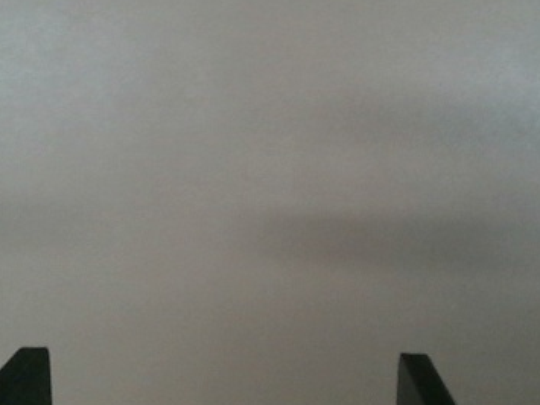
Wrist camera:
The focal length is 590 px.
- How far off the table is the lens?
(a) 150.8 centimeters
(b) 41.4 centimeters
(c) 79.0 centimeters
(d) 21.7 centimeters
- (b) 41.4 centimeters
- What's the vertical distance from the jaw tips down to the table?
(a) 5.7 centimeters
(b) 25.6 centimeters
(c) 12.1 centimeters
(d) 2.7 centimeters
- (b) 25.6 centimeters
